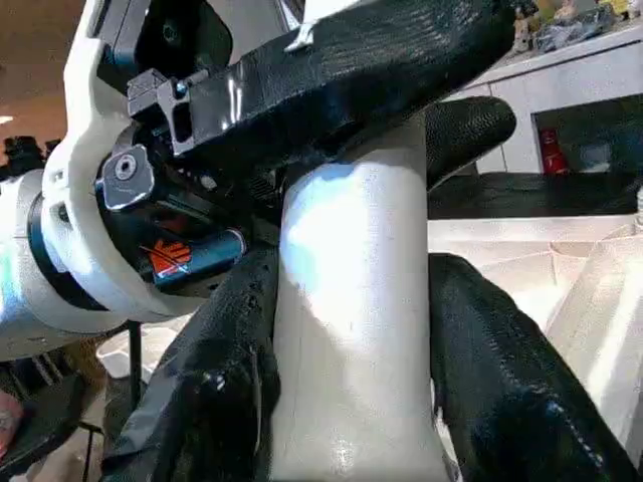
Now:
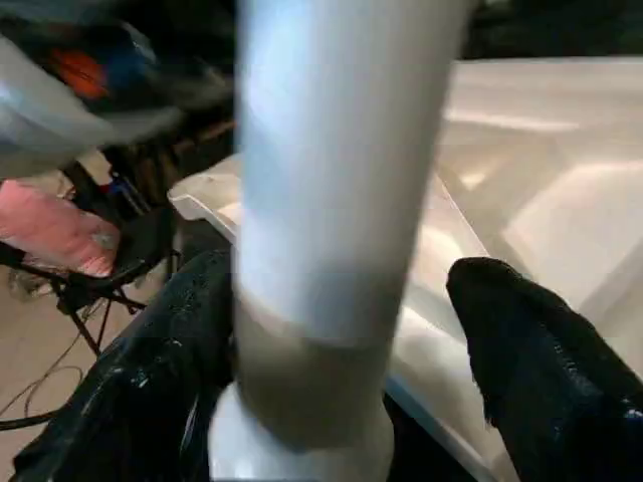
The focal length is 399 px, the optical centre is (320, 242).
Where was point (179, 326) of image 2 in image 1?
on the gripper
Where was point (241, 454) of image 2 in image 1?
out of view
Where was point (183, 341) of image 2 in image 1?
on the gripper
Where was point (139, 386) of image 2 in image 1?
on the gripper
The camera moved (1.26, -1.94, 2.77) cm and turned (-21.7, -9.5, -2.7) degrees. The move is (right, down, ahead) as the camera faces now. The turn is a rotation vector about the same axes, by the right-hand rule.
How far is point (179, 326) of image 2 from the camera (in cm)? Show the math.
Match in image 1: it moves with the camera, so can't triangulate
Depth by eye: about 6.8 cm
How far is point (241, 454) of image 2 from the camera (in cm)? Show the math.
Match in image 1: out of view, so can't triangulate
Depth by eye: about 8.6 cm
